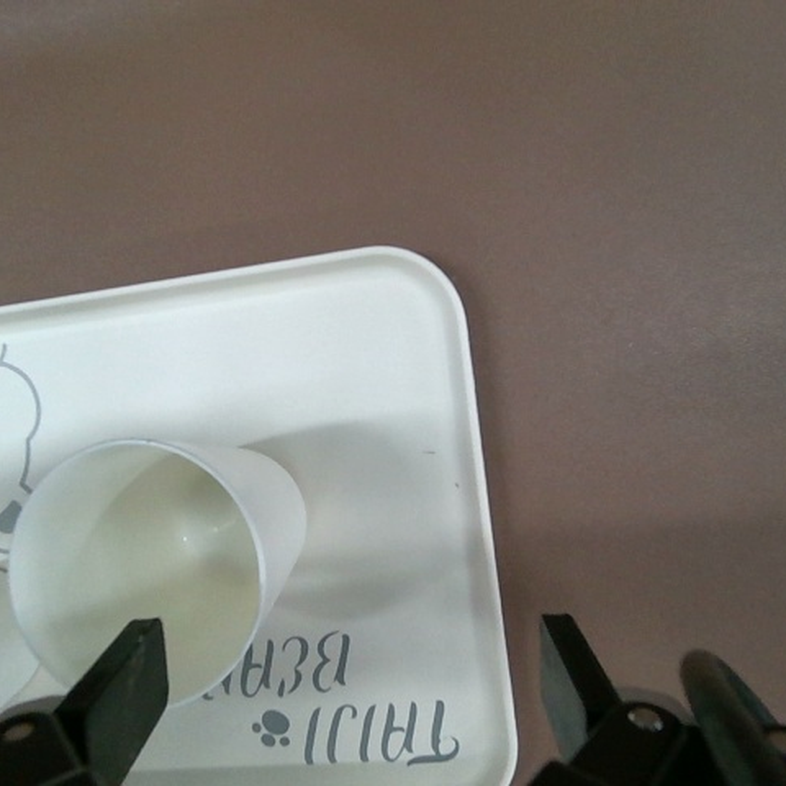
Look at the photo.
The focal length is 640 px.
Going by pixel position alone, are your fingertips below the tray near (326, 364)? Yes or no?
yes
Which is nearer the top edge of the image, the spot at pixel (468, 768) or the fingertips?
the fingertips
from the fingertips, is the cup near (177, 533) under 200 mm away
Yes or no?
yes
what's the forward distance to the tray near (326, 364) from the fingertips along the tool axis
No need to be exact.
96 mm
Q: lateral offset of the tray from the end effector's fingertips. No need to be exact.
15 mm to the left
